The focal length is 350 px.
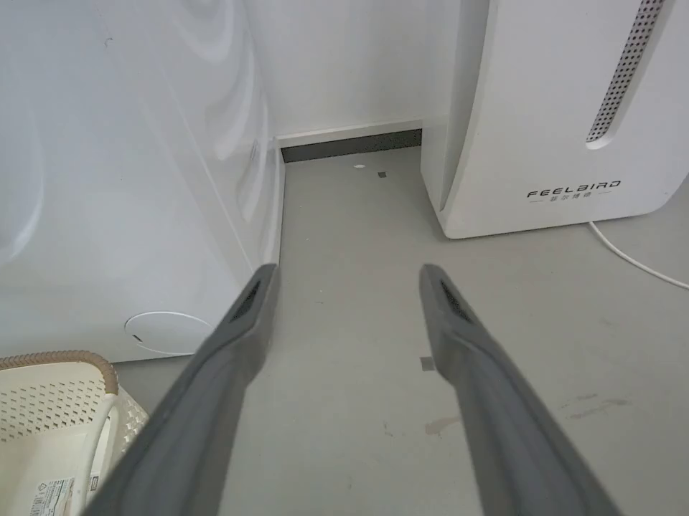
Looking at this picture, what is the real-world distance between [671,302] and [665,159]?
0.693ft

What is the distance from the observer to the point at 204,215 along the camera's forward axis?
0.32 m

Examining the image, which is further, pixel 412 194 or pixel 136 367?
pixel 412 194

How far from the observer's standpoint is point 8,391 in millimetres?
396

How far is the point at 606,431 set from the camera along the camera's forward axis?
1.336 ft

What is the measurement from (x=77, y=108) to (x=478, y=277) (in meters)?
0.54

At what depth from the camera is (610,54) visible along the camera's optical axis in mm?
378

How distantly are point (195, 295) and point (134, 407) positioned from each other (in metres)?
0.14

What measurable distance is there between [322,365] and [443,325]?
0.44 meters

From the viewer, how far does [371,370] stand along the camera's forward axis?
48.9 cm

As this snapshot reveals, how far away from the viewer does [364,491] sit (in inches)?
15.52

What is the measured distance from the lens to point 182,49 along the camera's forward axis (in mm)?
317

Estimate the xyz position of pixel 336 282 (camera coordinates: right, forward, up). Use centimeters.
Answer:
(-1.3, 59.9, -4.1)

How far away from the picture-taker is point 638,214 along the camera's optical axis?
0.62 m

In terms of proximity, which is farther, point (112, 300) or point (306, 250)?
point (306, 250)

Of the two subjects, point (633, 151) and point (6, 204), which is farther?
point (633, 151)

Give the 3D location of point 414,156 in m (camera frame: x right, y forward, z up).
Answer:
(0.163, 0.825, 0.237)

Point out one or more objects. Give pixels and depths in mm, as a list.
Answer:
- white FEELBIRD appliance (574, 107): 427 mm
